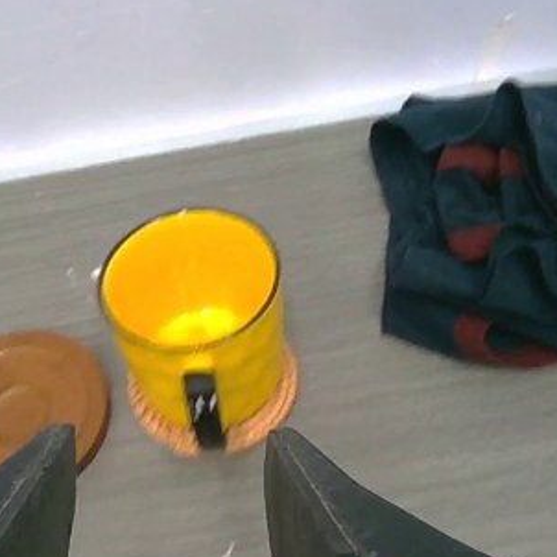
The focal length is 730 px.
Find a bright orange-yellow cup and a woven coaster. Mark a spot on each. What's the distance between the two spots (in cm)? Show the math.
Bright orange-yellow cup: at (190, 290), depth: about 40.7 cm
Woven coaster: at (170, 434), depth: about 40.1 cm
Offset in the image plane: about 8.1 cm
Depth offset = 40.7 - 40.1 = 0.6 cm
Straight-line distance = sqrt(offset in the image plane^2 + depth offset^2) = sqrt(8.1^2 + 0.6^2) = 8.1 cm
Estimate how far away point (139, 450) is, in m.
0.404
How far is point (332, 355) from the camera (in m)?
0.419
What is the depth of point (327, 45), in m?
0.509
